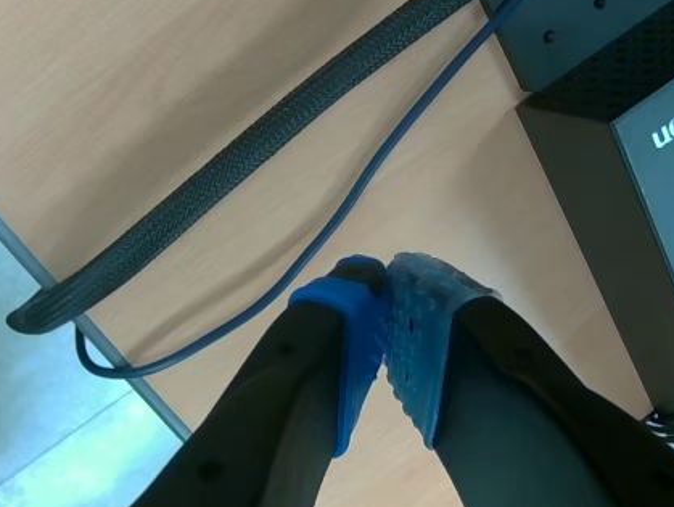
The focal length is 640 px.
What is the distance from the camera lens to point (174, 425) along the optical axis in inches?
12.74

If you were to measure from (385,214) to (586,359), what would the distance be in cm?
15.9

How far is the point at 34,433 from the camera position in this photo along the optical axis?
1052 millimetres

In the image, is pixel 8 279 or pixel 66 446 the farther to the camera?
pixel 66 446

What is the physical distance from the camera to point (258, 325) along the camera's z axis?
0.32m

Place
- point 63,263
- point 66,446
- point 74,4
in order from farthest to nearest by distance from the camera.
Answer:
point 66,446, point 63,263, point 74,4

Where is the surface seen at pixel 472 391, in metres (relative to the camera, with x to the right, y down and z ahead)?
(0.021, 0.021, 0.097)

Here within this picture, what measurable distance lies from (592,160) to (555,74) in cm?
5.9

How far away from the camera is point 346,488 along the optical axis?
1.182 ft

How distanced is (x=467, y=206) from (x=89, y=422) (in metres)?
0.94

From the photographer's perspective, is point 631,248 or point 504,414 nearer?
point 504,414

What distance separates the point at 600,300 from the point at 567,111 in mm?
135

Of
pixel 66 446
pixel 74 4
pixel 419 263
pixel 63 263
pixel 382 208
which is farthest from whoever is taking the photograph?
pixel 66 446

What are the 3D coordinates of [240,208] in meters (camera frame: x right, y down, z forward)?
(-0.046, -0.021, 0.300)

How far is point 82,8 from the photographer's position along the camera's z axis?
0.26 m

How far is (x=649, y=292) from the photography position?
30.5cm

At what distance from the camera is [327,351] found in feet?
0.31

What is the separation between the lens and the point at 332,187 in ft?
1.01

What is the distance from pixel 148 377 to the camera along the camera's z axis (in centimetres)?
31.3

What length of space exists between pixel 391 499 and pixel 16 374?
0.85 meters

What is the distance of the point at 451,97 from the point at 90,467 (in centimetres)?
103.1

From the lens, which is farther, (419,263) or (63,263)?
(63,263)

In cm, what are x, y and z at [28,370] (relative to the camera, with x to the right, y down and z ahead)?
(-50.3, 19.2, 101.8)
